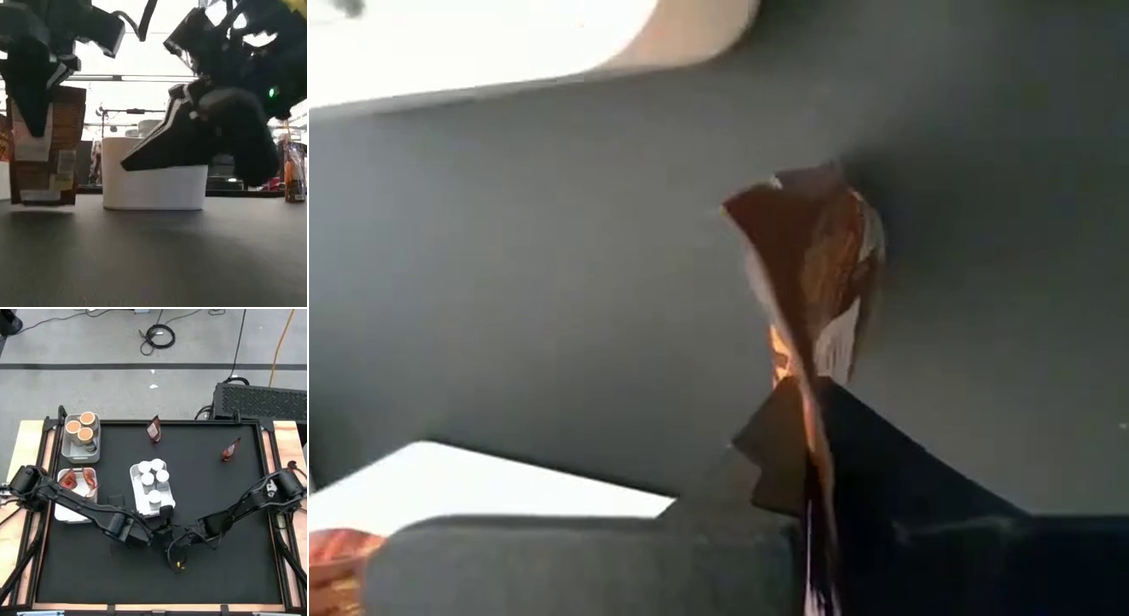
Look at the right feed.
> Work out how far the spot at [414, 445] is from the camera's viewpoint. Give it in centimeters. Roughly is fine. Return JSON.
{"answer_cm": 27}
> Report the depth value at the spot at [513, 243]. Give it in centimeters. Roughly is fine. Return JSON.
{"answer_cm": 22}
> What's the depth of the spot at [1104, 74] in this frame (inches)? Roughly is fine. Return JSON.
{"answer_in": 5}
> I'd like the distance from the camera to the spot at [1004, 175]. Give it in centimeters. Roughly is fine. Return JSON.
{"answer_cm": 15}
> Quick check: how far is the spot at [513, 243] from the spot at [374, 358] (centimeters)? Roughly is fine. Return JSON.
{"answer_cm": 10}
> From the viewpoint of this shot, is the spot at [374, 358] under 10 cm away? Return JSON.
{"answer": false}
